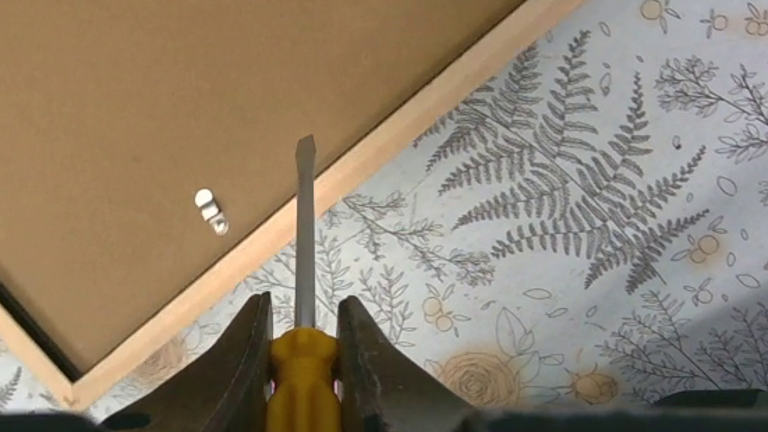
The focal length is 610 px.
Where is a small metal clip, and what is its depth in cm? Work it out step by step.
Pixel: (205, 202)
Opposite edges: (199, 190), (223, 234)
Size in pixels = sqrt((223 - 199)**2 + (234 - 190)**2) = 50 px
Actual size ~ 2.4 cm
Distance from the camera = focal length * actual size / size in pixels = 610 * 2.4 / 50 = 29.3 cm
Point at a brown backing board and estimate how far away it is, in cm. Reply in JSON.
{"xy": [103, 45], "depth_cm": 28.2}
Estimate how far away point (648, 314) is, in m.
0.278
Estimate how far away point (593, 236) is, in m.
0.274
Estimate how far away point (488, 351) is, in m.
0.296
